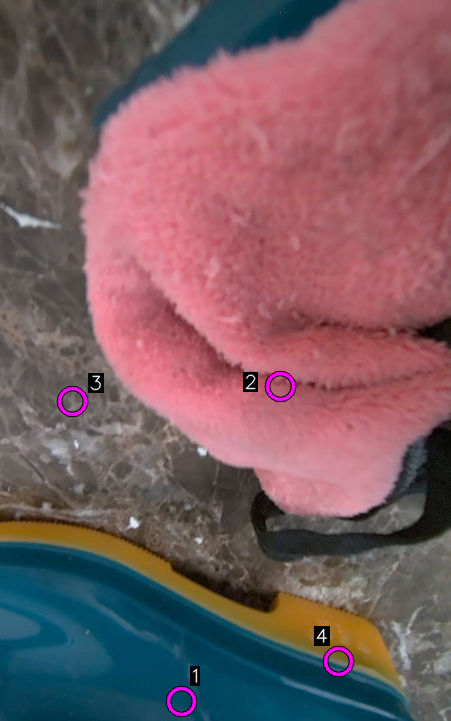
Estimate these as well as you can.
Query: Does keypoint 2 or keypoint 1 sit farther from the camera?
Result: Keypoint 1.
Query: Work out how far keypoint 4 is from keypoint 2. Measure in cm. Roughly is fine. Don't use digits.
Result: Fifteen centimetres.
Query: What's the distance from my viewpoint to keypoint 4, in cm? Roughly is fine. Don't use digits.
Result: Fourteen centimetres.
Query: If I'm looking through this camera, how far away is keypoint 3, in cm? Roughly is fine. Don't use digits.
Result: Thirteen centimetres.
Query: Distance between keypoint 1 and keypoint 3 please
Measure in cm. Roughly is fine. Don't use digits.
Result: Thirteen centimetres.
